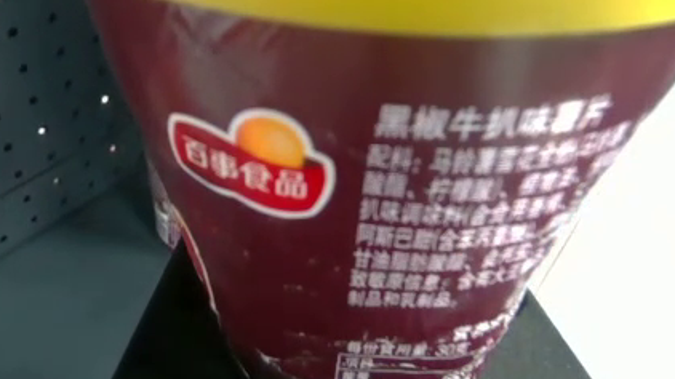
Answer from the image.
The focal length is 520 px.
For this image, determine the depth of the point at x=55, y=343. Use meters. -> 0.320 meters
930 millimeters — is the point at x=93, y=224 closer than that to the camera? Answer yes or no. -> yes
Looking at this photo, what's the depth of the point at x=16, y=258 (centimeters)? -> 34.8 centimeters
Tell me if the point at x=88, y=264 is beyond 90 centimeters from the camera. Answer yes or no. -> no
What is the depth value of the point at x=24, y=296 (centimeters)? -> 33.4 centimeters
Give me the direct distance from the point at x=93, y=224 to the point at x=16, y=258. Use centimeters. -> 5.7 centimeters
